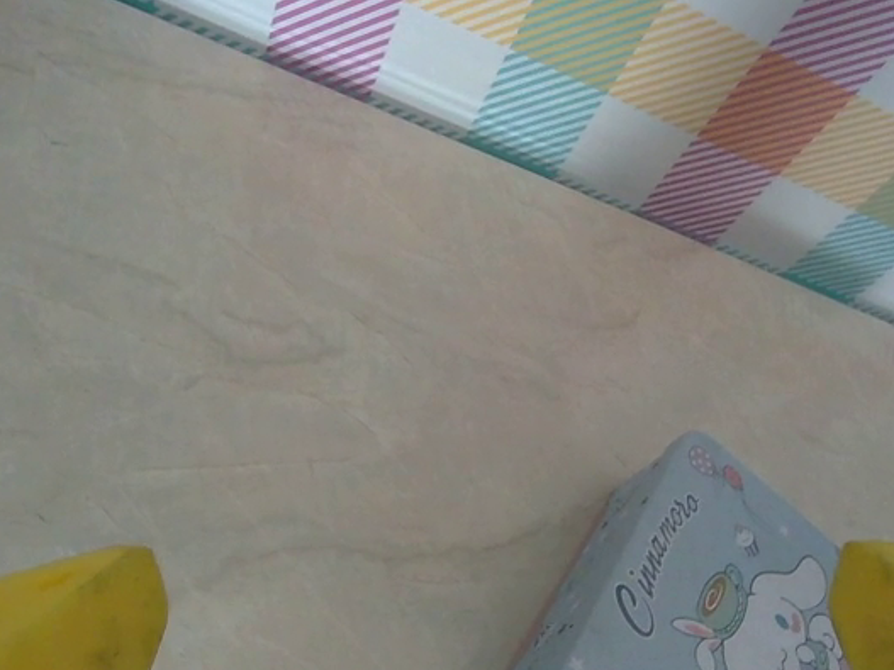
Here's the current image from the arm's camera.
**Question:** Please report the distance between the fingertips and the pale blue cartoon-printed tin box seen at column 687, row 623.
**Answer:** 0.236 meters

